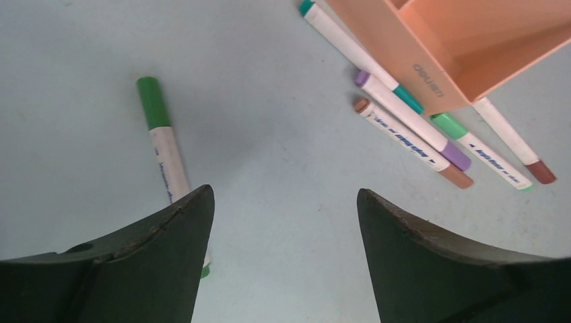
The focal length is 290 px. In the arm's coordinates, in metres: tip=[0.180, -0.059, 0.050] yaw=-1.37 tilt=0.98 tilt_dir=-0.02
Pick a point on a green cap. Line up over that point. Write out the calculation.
Green cap: at (147, 83)
Going straight down, the gripper lands at: (262, 193)
Error right in the picture: about -0.070 m
Error up in the picture: about 0.065 m
Picture right, in the arm's axes = (cos(yaw), sin(yaw)) = (cos(-1.37), sin(-1.37)) = (0.199, -0.980)
Picture up, in the arm's axes = (-sin(yaw), cos(yaw)) = (0.980, 0.199)
Move = error right * picture right + error up * picture up = -0.070 * (0.199, -0.980) + 0.065 * (0.980, 0.199) = (0.050, 0.082) m
Goal = tip + move = (0.180, -0.059) + (0.050, 0.082) = (0.230, 0.023) m
Distance to move = sqrt(0.050^2 + 0.082^2) = 0.096 m
Already lined up (within 0.02 m)? 0.096 >= 0.02, so no
